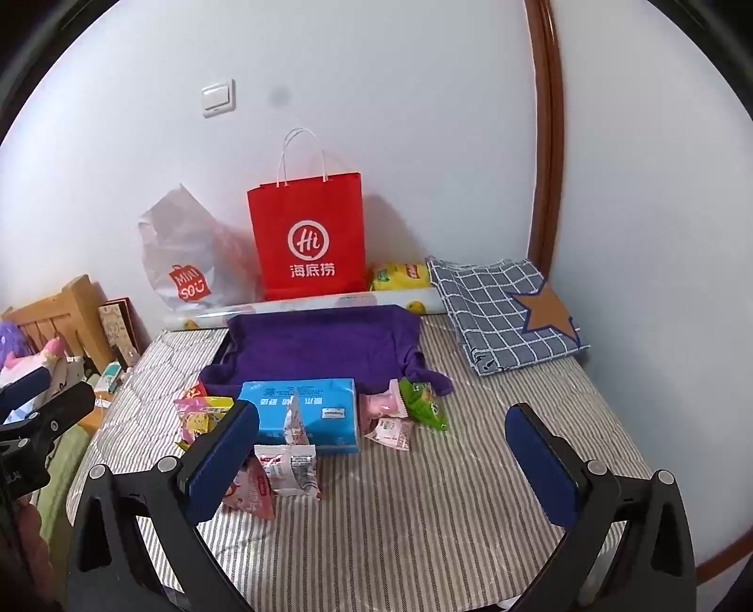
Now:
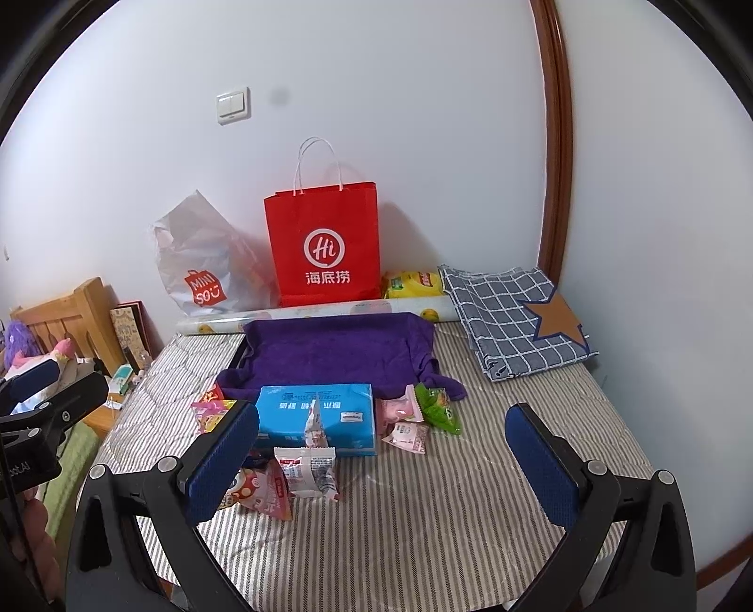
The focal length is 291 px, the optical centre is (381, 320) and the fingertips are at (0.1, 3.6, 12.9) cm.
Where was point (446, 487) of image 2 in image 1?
[432, 485]
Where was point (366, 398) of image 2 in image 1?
[348, 393]
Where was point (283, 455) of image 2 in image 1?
[263, 453]
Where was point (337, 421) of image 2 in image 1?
[319, 417]
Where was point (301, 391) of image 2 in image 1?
[283, 387]
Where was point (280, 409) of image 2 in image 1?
[261, 405]
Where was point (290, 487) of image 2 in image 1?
[272, 486]
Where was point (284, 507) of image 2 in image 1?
[267, 506]
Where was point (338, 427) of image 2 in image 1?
[319, 424]
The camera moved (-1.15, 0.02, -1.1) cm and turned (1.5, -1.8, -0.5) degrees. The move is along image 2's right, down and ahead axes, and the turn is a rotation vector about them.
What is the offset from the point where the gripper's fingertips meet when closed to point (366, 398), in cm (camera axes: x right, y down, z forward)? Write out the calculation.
Same point in image 1: (348, 393)
Lens distortion: small
Without the rotation = (348, 393) rotated by (-1.5, 1.8, 0.5) degrees = (356, 401)
Parallax in x = 356 - 366 = -10 px
Pixels from centre = 356 - 381 = -25 px
Depth = (focal length * move right - pixels from centre * move ahead) / parallax = (291 * (-1.15) - (-25) * (-1.1)) / (-10) = (-334.65 - 27.5) / (-10) = -362.15 / (-10) = 36.2 cm
Right of the camera ≈ -2.0 cm
Down from the camera ≈ 10.0 cm
From the fingertips = (right, down, depth) - fingertips = (-2.0, 10.0, 36.2) - (0.1, 3.6, 12.9) = (-2.1, 6.4, 23.3) cm
Between the fingers? no
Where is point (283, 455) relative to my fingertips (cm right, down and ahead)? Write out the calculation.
Same point in image 1: (263, 453)
Lens distortion: too large to triangulate
Estimated depth ≈ 27.6 cm
Right of the camera ≈ -10.6 cm
Down from the camera ≈ 14.6 cm
From the fingertips = (right, down, depth) - fingertips = (-10.6, 14.6, 27.6) - (0.1, 3.6, 12.9) = (-10.7, 11.0, 14.7) cm
Between the fingers? no
